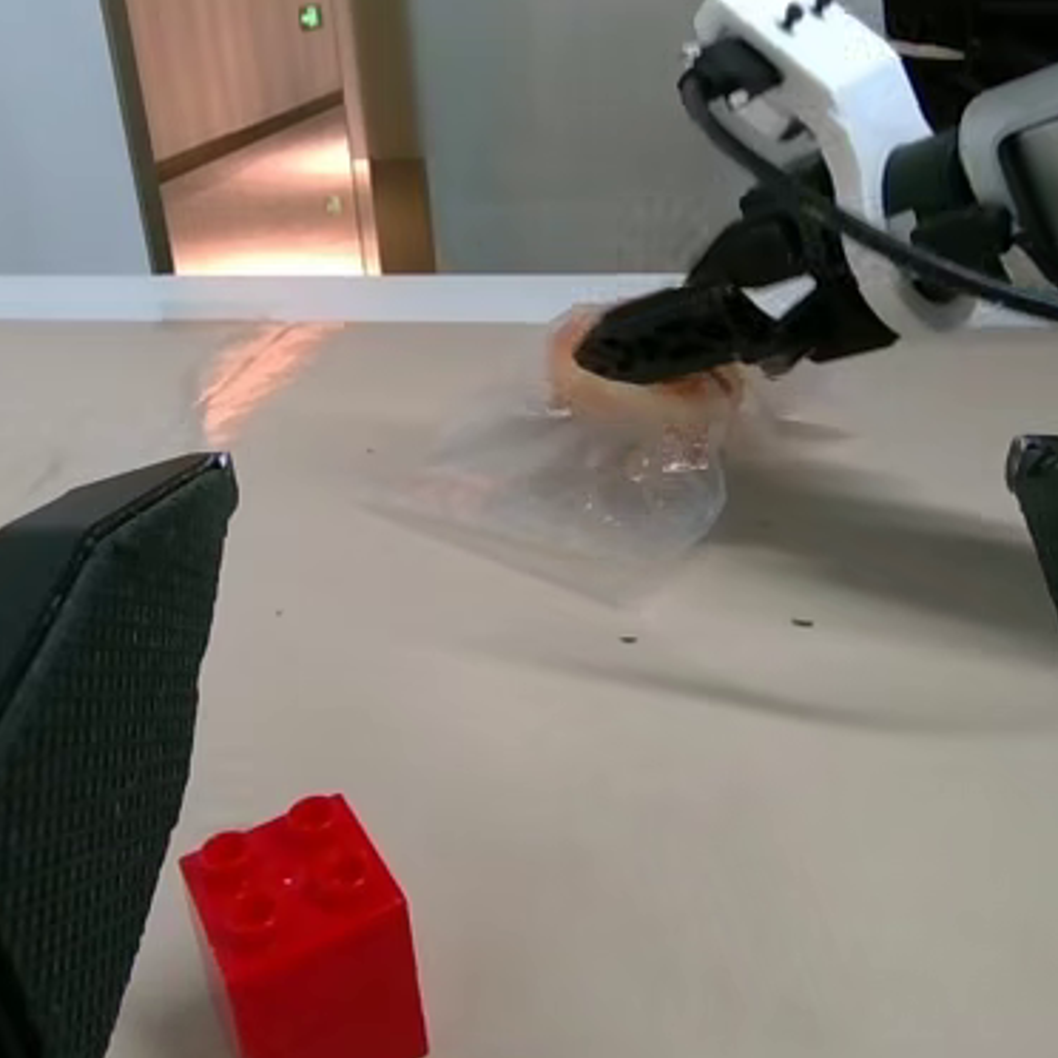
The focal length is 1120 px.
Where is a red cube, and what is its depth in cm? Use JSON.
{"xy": [297, 937], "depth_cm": 17.5}
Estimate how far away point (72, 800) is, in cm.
6.7
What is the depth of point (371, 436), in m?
0.445
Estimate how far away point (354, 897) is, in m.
0.180
